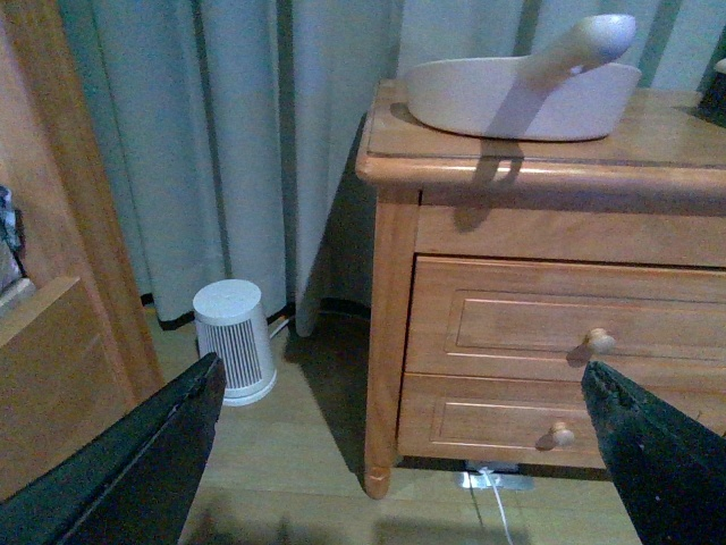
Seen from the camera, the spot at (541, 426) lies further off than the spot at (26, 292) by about 166 mm.
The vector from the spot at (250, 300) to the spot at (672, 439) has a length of 731 mm.
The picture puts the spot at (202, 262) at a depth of 896 mm.
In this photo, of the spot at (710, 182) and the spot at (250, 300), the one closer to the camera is the spot at (710, 182).
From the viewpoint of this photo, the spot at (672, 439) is 73 mm away.
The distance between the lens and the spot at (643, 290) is 412 mm.
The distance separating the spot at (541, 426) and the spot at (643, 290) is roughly 207 mm.
